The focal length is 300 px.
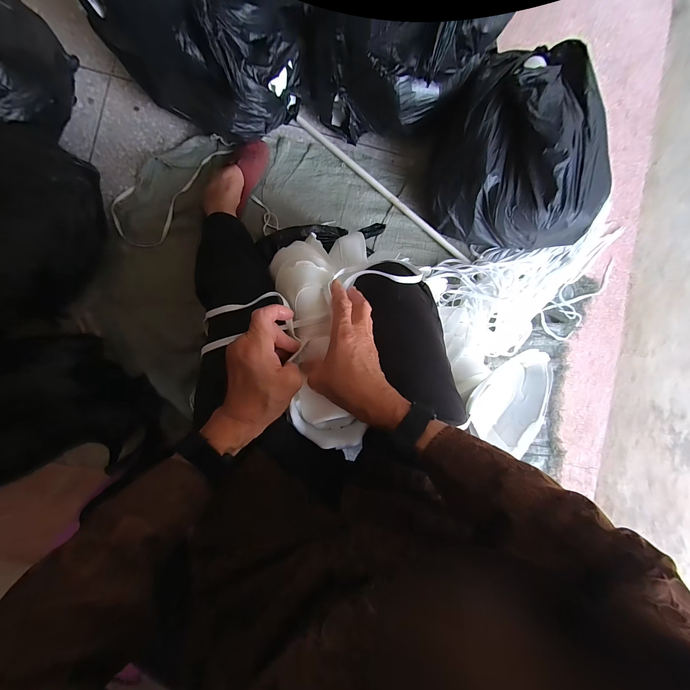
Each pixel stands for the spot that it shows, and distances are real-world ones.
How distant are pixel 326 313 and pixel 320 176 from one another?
1.964 feet

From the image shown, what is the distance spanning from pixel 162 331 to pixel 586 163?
1.039m

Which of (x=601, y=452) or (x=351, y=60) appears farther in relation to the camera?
(x=601, y=452)

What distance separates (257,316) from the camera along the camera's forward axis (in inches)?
12.02

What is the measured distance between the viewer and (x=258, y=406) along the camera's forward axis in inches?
11.44

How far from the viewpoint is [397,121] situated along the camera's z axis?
72.7cm

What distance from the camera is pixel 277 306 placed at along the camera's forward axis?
33.0 cm

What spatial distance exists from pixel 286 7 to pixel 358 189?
14.85 inches

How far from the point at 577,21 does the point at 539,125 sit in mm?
663

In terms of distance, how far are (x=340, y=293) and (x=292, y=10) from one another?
715mm

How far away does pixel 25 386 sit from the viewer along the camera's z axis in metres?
0.690

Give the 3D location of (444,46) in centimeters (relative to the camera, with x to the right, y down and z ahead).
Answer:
(17.5, -52.4, 52.8)

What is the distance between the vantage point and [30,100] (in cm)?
66.5

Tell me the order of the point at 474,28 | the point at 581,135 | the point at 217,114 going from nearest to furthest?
the point at 474,28 < the point at 581,135 < the point at 217,114

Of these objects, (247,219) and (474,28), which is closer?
(474,28)

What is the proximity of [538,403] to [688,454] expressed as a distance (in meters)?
0.775

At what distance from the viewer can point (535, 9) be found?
2.987ft

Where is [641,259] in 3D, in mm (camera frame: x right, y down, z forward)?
(895, -258, 907)

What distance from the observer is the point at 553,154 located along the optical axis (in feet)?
1.978

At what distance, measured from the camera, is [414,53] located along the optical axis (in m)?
0.573

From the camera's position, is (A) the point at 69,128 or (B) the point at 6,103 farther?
(A) the point at 69,128

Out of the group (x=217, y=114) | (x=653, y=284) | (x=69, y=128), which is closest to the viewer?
(x=217, y=114)

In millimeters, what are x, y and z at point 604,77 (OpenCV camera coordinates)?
(759, -785, 880)
